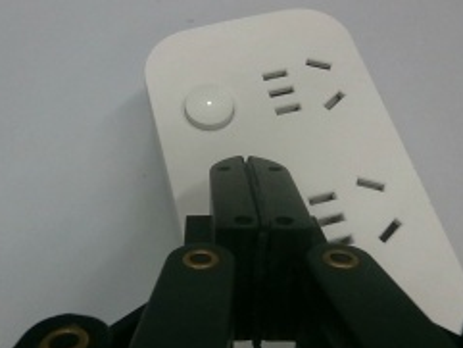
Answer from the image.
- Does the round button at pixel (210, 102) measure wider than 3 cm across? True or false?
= false
